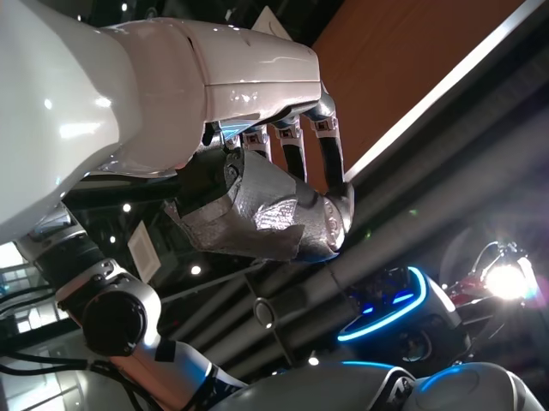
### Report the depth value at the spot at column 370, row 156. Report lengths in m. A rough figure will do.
about 0.54 m

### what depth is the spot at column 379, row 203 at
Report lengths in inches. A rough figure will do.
about 91 in

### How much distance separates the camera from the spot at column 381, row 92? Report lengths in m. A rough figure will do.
about 0.51 m

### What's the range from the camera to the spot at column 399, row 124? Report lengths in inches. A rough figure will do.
about 20 in

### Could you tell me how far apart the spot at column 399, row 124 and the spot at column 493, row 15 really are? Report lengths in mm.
about 167 mm

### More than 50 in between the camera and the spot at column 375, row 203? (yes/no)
yes

